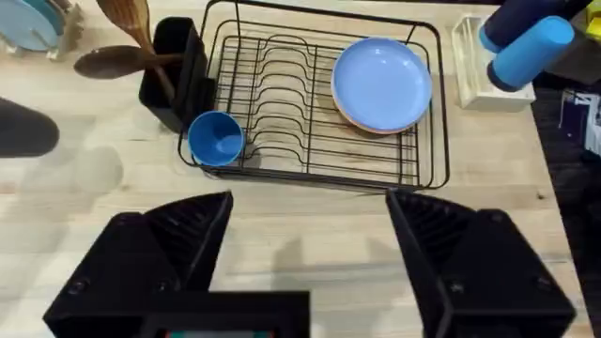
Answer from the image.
point [269, 77] depth estimate: 64 cm
point [284, 214] camera range: 57 cm
distance camera to point [170, 98]: 52 cm
Euclidean distance point [216, 145] to point [488, 196]: 48 cm
camera-to-point [488, 196] distance: 61 cm
true distance point [284, 214] to point [517, 276]: 46 cm
lens-to-point [216, 145] distance: 56 cm
